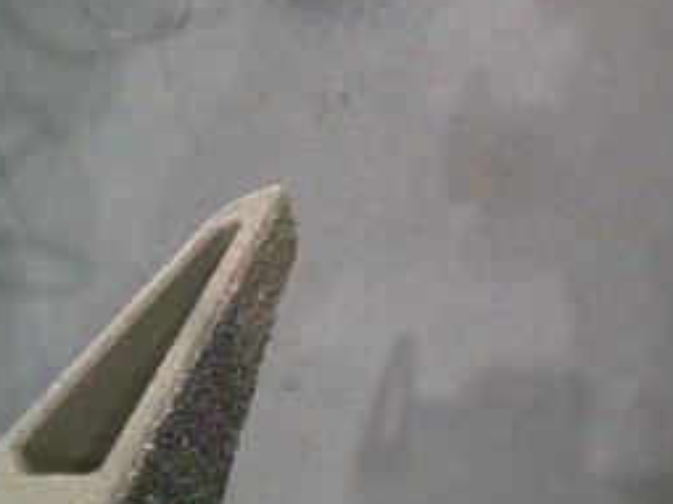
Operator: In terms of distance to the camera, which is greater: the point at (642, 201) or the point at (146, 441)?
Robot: The point at (642, 201)
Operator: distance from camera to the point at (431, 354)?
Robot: About 12 in
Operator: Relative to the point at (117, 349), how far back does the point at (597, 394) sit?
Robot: About 7 in
